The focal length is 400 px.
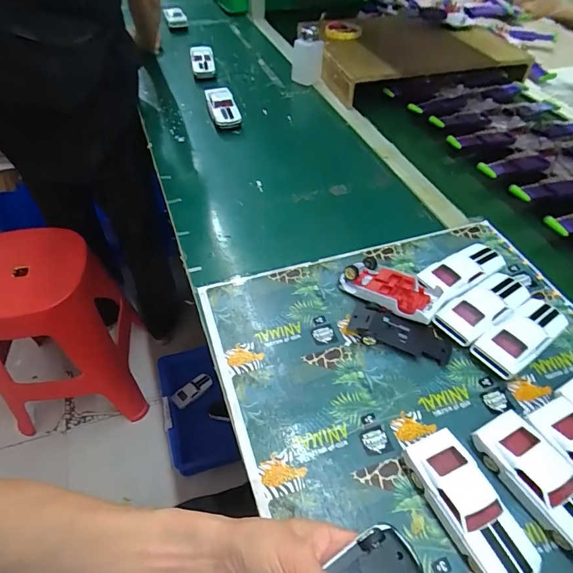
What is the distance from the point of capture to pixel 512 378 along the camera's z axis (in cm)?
44.3

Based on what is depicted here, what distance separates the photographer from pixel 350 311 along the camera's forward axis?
0.514 m

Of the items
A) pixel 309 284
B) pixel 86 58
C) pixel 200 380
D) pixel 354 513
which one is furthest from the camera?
pixel 200 380

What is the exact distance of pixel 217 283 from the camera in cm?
54.3

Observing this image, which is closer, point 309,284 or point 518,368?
point 518,368

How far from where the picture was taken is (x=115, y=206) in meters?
1.159

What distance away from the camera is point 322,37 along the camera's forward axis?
910 millimetres

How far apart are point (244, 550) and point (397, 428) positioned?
207 mm

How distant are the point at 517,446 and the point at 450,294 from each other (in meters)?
0.190

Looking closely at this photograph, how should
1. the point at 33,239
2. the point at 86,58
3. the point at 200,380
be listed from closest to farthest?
the point at 86,58
the point at 33,239
the point at 200,380

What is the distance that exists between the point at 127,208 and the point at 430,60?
86.6 centimetres

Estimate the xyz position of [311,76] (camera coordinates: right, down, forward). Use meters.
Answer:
(0.056, -0.485, 0.988)

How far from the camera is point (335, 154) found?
77.0 centimetres

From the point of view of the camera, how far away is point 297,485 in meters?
0.364

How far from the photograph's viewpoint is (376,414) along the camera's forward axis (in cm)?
41.6

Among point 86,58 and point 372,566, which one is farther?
point 86,58

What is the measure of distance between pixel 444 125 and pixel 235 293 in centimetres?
52.4

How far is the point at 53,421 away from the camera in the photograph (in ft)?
3.796

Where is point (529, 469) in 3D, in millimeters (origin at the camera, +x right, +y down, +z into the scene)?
(217, 165, 347)

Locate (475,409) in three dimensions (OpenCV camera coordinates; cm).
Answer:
(20.3, 13.4, 42.2)

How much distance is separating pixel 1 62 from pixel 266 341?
2.419ft

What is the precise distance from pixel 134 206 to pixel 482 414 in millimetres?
1042

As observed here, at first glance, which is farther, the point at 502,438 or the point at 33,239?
the point at 33,239
